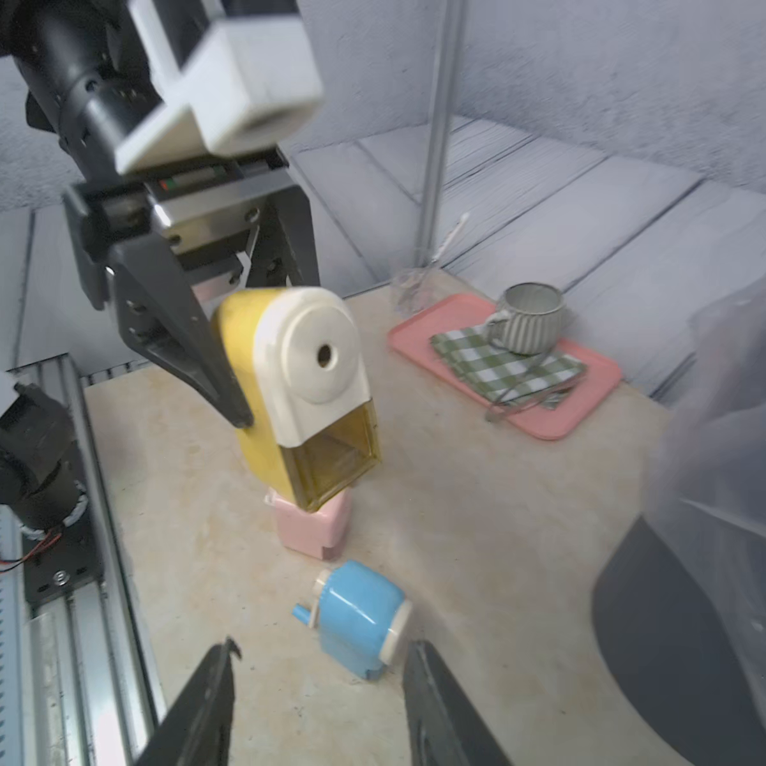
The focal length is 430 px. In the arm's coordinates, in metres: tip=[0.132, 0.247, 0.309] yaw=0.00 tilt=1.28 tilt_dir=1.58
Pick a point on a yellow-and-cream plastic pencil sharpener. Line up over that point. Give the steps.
Yellow-and-cream plastic pencil sharpener: at (297, 371)
Where the gripper would land: below the image
Offset right in the image: about -0.010 m
Offset up in the image: about 0.084 m
Image right, in the arm's axes = (cos(yaw), sin(yaw)) = (cos(0.00), sin(0.00)) = (1.000, 0.000)
Image up, in the arm's axes = (-sin(yaw), cos(yaw)) = (0.000, 1.000)
Move = offset right * image right + offset up * image up = -0.010 * (1.000, 0.000) + 0.084 * (0.000, 1.000) = (-0.010, 0.084) m
New position = tip + move = (0.132, 0.247) + (-0.010, 0.084) = (0.122, 0.331) m
Length of the move = sqrt((-0.010)^2 + 0.084^2) = 0.085 m
Already lined up (within 0.02 m)? 0.085 >= 0.02, so no
